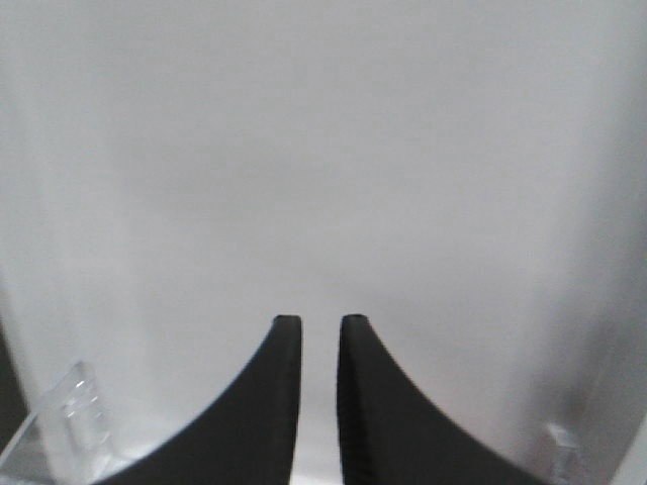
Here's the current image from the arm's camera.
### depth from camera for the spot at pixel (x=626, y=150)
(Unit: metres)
Roughly 0.177 m from the viewpoint.

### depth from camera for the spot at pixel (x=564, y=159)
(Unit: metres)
Roughly 0.197 m from the viewpoint.

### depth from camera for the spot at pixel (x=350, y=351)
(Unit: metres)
Roughly 0.098 m from the viewpoint.

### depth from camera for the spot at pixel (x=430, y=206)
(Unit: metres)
Roughly 0.196 m from the viewpoint.

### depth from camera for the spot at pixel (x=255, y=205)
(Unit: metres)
Roughly 0.200 m from the viewpoint.

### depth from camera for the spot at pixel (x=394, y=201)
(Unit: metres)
Roughly 0.196 m from the viewpoint.

